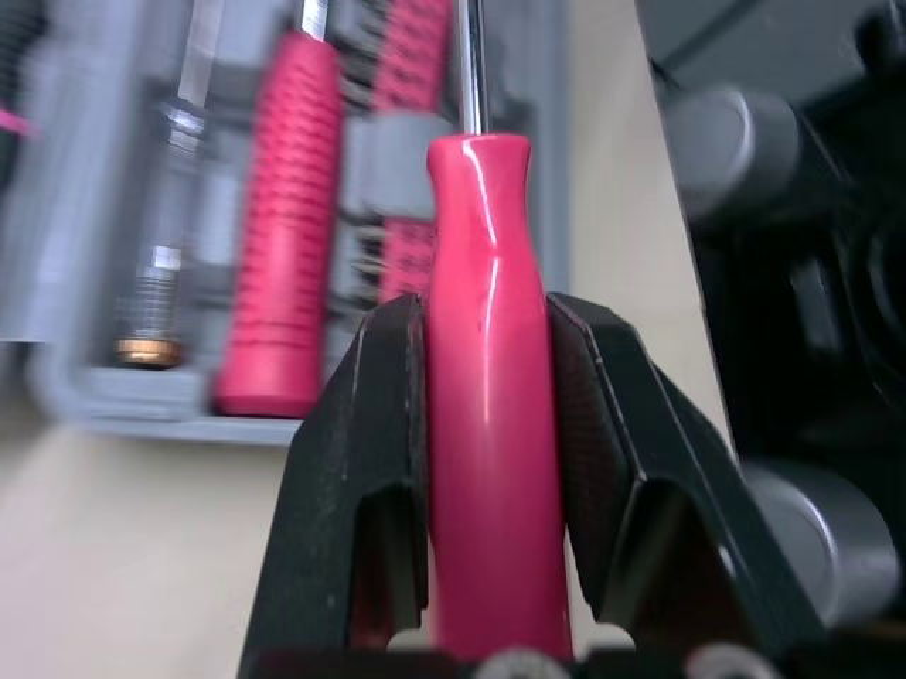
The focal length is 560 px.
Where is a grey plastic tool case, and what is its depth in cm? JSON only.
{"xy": [105, 62], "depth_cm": 15.5}
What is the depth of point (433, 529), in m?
0.077
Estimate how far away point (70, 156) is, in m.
0.149
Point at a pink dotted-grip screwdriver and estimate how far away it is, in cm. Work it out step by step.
Pixel: (269, 378)
Endpoints: (248, 203), (333, 216)
Size in the image = sqrt((333 - 248)**2 + (216 - 203)**2) = 86 px
True size ~ 2.2 cm
Distance from the camera = focal length * true size / size in the image = 560 * 2.2 / 86 = 14.3 cm
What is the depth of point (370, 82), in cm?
16.2
